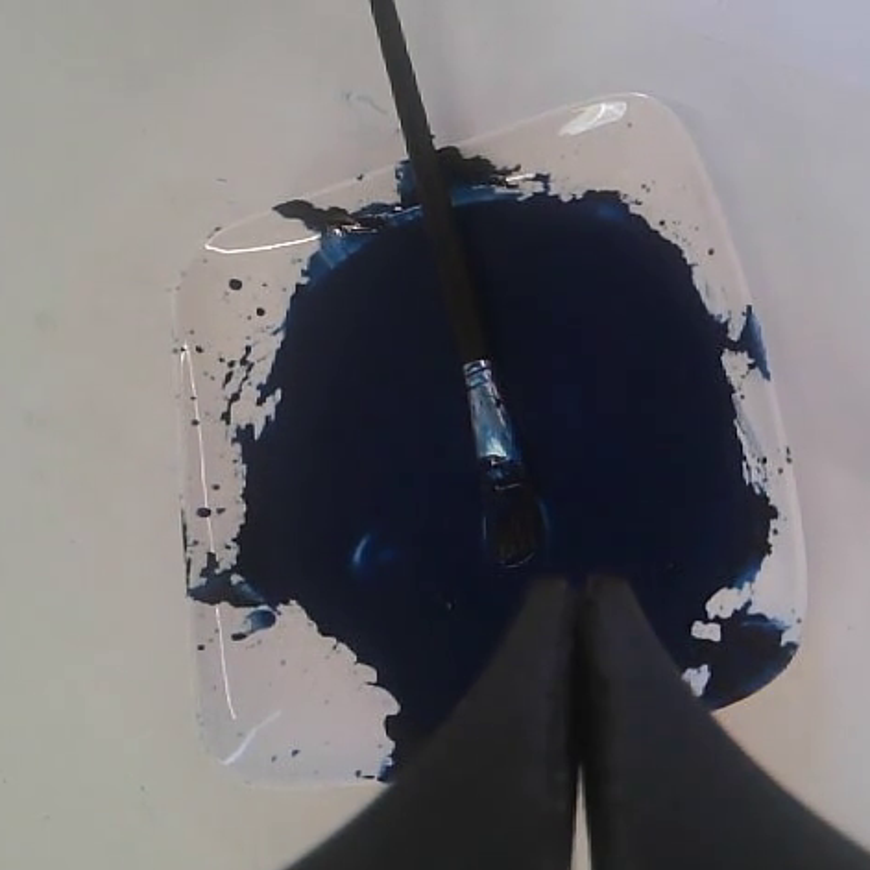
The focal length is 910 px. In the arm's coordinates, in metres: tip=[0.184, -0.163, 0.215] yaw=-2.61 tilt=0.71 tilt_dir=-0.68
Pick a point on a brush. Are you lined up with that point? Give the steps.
Brush: at (516, 531)
Spot straight below the gripper: (738, 670)
Error right in the image ≈ -0.079 m
Error up in the image ≈ 0.049 m
Image right, in the arm's axes = (cos(yaw), sin(yaw)) = (cos(-2.61), sin(-2.61)) = (-0.862, -0.507)
Image up, in the arm's axes = (-sin(yaw), cos(yaw)) = (0.507, -0.862)
Move = error right · image right + error up · image up = -0.079 · (-0.862, -0.507) + 0.049 · (0.507, -0.862) = (0.093, -0.002) m
Goal = tip + move = (0.184, -0.163) + (0.093, -0.002) = (0.277, -0.165) m
Length of the move = √(0.093² + (-0.002)²) = 0.093 m
Lined up (within 0.02 m)? 0.093 ≥ 0.02, so no
